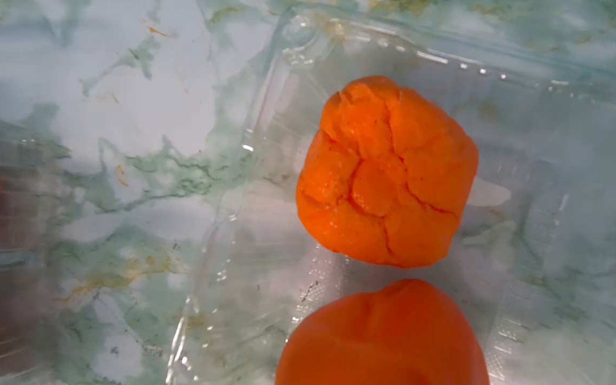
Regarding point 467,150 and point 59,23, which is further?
point 59,23

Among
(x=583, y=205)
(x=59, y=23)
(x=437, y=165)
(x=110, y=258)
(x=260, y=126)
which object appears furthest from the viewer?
(x=59, y=23)

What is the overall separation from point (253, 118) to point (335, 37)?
2.11 inches

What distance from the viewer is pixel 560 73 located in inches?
5.58

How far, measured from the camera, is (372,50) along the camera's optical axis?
0.560 ft

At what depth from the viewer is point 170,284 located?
0.645 feet

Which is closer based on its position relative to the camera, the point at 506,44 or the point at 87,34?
the point at 506,44

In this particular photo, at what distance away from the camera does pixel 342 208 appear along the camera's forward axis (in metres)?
0.12

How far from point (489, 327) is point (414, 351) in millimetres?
61

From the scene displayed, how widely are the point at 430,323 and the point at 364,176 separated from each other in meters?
0.05

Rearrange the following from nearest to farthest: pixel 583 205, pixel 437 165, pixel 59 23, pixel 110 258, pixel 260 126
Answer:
pixel 437 165 < pixel 583 205 < pixel 260 126 < pixel 110 258 < pixel 59 23

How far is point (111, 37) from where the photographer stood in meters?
0.22

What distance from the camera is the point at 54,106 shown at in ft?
0.76

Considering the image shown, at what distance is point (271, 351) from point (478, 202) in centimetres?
11.7

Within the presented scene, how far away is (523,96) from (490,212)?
0.05m

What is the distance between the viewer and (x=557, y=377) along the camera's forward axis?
0.13 m

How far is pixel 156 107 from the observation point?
20.8cm

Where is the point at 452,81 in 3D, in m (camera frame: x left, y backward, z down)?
(-0.065, -0.157, -0.046)

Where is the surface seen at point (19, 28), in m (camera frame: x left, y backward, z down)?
(0.161, -0.243, -0.086)

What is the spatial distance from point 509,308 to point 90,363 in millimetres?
217

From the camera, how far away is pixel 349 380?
10.2cm

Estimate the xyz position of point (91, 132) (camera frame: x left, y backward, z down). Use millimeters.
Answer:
(115, -221, -30)
